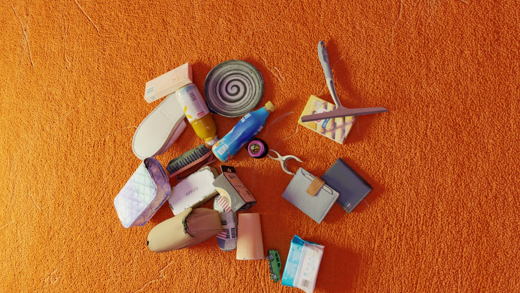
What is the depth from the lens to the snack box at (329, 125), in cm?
102.6
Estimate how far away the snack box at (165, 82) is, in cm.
114.7
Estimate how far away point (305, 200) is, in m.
0.992
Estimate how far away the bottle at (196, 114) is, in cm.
109.3
